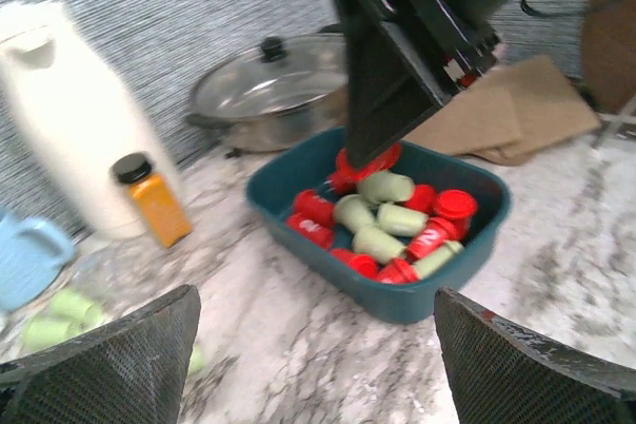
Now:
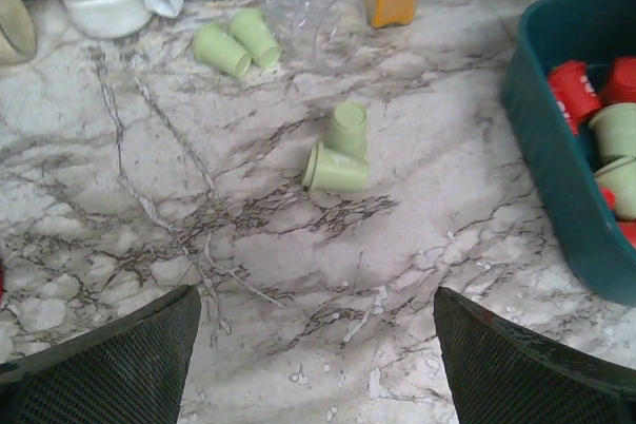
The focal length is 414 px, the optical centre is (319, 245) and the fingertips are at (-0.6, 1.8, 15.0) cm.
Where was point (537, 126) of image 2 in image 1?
[298, 246]
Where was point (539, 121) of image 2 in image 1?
[296, 243]
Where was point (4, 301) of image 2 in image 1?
out of view
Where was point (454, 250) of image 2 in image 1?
[295, 362]
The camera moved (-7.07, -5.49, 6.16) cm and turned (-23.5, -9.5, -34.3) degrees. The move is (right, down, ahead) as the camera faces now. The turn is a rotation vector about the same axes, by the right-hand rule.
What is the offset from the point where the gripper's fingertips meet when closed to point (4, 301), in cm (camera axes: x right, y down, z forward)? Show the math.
Same point in image 1: out of view, so can't triangulate
Estimated depth ≈ 27.6 cm
Right of the camera ≈ -21.3 cm
Down from the camera ≈ 3.8 cm
From the fingertips = (right, down, depth) - fingertips = (-21.3, 3.8, 27.6) - (-0.6, 1.8, 15.0) = (-20.7, 2.0, 12.6) cm
Between the fingers? no
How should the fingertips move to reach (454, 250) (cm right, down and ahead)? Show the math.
Same point in image 1: (295, 362)
Lens distortion: small
With the camera's turn undone = (295, 362) rotated by (23.5, 9.5, 34.3) degrees = (350, 185)
Disparity in x = 350 - 454 = -104 px
Pixels from centre = 350 - 319 = 31 px
Depth = (focal length * move right - pixels from centre * move ahead) / disparity = (414 * (-7.07) - 31 * 6.16) / (-104) = (-2926.98 - 190.96) / (-104) = -3117.94 / (-104) = 30.0 cm
Right of the camera = (x - centre x) * depth / focal length = (454 - 319) * 30.0 / 414 = 9.8 cm
Down from the camera = (y - centre y) * depth / focal length = (250 - 245) * 30.0 / 414 = 0.4 cm
From the fingertips = (right, down, depth) - fingertips = (9.8, 0.4, 30.0) - (-0.6, 1.8, 15.0) = (10.4, -1.4, 15.0) cm
Between the fingers? no
